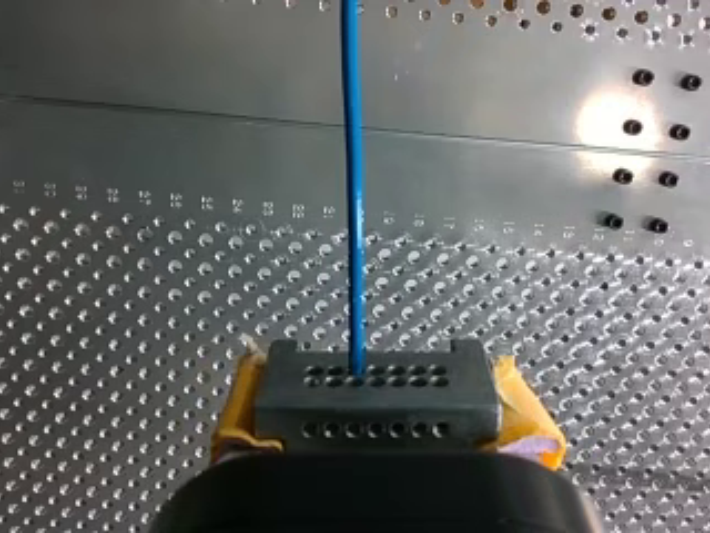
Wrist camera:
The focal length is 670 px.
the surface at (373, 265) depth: 45.3 cm.
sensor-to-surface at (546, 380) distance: 47.4 cm.
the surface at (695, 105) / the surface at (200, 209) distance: 32.1 cm.
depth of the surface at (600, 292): 45.4 cm.
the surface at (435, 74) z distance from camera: 41.5 cm.
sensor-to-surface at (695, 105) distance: 41.9 cm.
